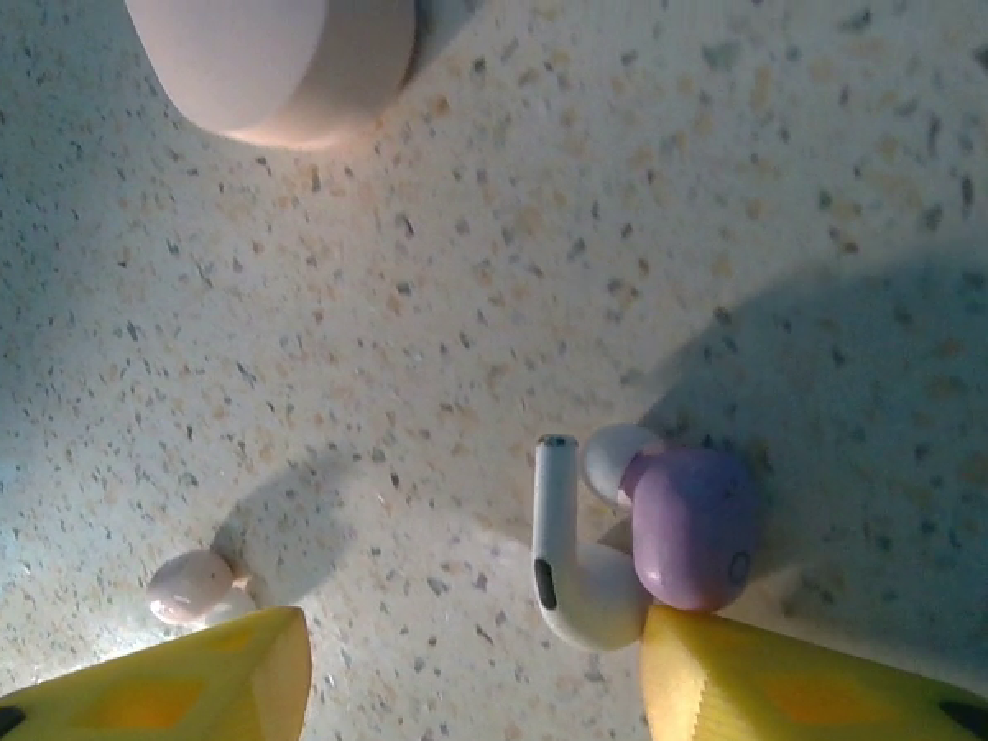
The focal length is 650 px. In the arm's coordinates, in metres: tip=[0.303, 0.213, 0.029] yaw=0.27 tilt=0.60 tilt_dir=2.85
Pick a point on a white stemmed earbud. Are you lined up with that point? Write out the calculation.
White stemmed earbud: at (569, 567)
Where the gripper would land if it went straight down: (529, 589)
Error right in the picture ~ 0.013 m
Error up in the picture ~ 0.012 m
Picture right, in the arm's axes = (cos(yaw), sin(yaw)) = (cos(0.27), sin(0.27)) = (0.964, 0.267)
Picture up, in the arm's axes = (-sin(yaw), cos(yaw)) = (-0.267, 0.964)
Move = error right * picture right + error up * picture up = 0.013 * (0.964, 0.267) + 0.012 * (-0.267, 0.964) = (0.009, 0.015) m
Target = tip + move = (0.303, 0.213) + (0.009, 0.015) = (0.312, 0.228) m
Length of the move = sqrt(0.009**2 + 0.015**2) = 0.017 m
Lined up (within 0.02 m)? 0.017 < 0.02, so yes
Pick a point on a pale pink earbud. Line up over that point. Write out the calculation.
Pale pink earbud: at (191, 587)
Where the gripper would land if it went straight down: (529, 589)
Error right in the picture ~ -0.077 m
Error up in the picture ~ -0.012 m
Picture right, in the arm's axes = (cos(yaw), sin(yaw)) = (cos(0.27), sin(0.27)) = (0.964, 0.267)
Picture up, in the arm's axes = (-sin(yaw), cos(yaw)) = (-0.267, 0.964)
Move = error right * picture right + error up * picture up = -0.077 * (0.964, 0.267) + (-0.012) * (-0.267, 0.964) = (-0.071, -0.032) m
Target = tip + move = (0.303, 0.213) + (-0.071, -0.032) = (0.232, 0.181) m
Length of the move = sqrt((-0.071)**2 + (-0.032)**2) = 0.078 m
Lined up before moving (within 0.02 m)? 0.078 >= 0.02, so no
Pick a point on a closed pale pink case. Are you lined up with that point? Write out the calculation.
Closed pale pink case: at (273, 58)
Where the gripper would land if it went straight down: (529, 589)
Error right in the picture ~ -0.025 m
Error up in the picture ~ 0.082 m
Picture right, in the arm's axes = (cos(yaw), sin(yaw)) = (cos(0.27), sin(0.27)) = (0.964, 0.267)
Picture up, in the arm's axes = (-sin(yaw), cos(yaw)) = (-0.267, 0.964)
Move = error right * picture right + error up * picture up = -0.025 * (0.964, 0.267) + 0.082 * (-0.267, 0.964) = (-0.046, 0.072) m
Target = tip + move = (0.303, 0.213) + (-0.046, 0.072) = (0.257, 0.285) m
Length of the move = sqrt((-0.046)**2 + 0.072**2) = 0.085 m
Lined up (within 0.02 m)? 0.085 >= 0.02, so no
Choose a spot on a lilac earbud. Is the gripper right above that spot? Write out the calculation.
Lilac earbud: at (696, 526)
Where the gripper would land if it went straight down: (529, 589)
Error right in the picture ~ 0.028 m
Error up in the picture ~ 0.020 m
Picture right, in the arm's axes = (cos(yaw), sin(yaw)) = (cos(0.27), sin(0.27)) = (0.964, 0.267)
Picture up, in the arm's axes = (-sin(yaw), cos(yaw)) = (-0.267, 0.964)
Move = error right * picture right + error up * picture up = 0.028 * (0.964, 0.267) + 0.020 * (-0.267, 0.964) = (0.022, 0.027) m
Target = tip + move = (0.303, 0.213) + (0.022, 0.027) = (0.325, 0.240) m
Length of the move = sqrt(0.022**2 + 0.027**2) = 0.035 m
Lined up (within 0.02 m)? 0.035 >= 0.02, so no
